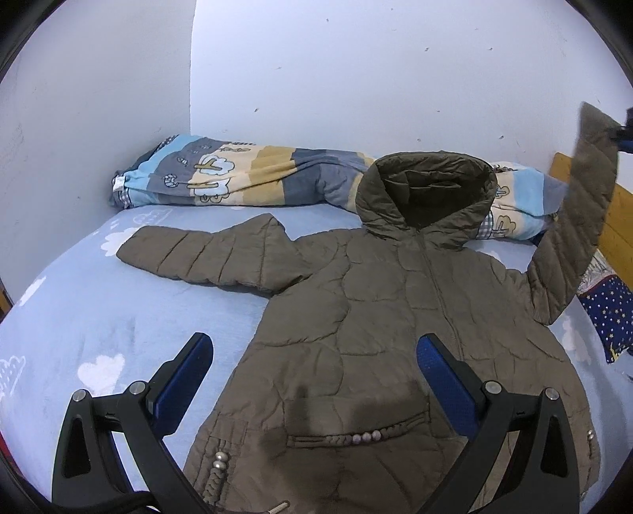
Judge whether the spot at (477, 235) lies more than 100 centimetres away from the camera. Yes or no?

no

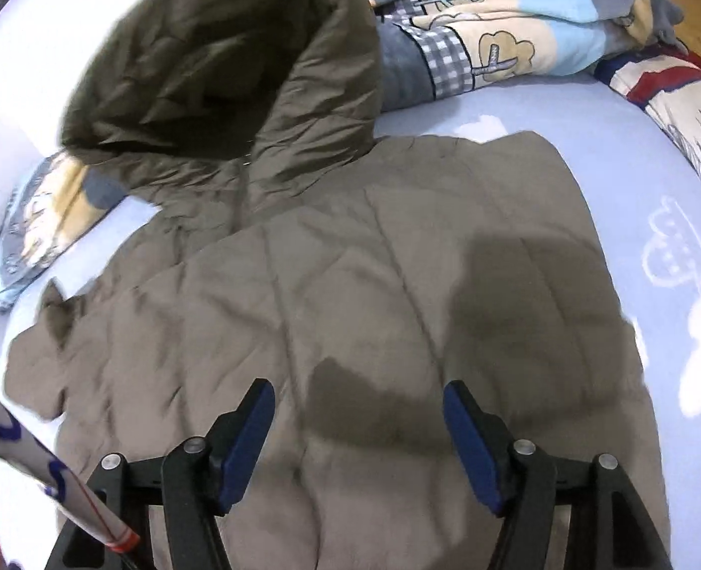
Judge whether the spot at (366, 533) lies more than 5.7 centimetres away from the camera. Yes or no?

yes

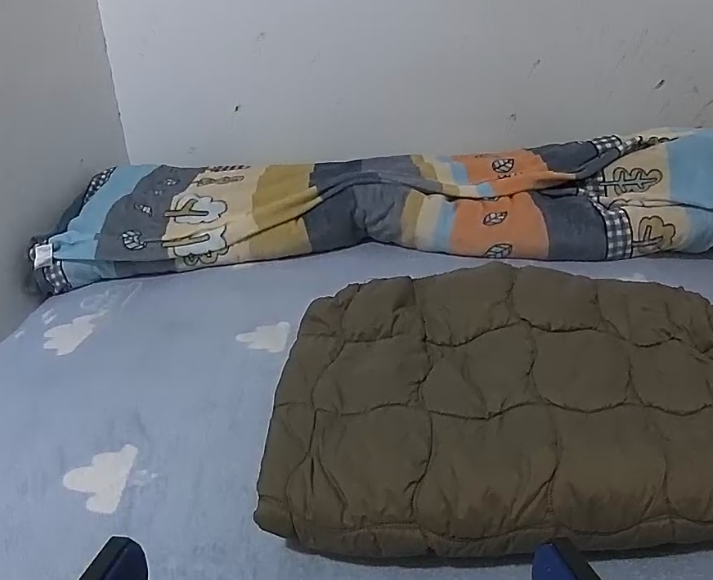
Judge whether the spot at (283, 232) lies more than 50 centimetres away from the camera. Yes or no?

yes

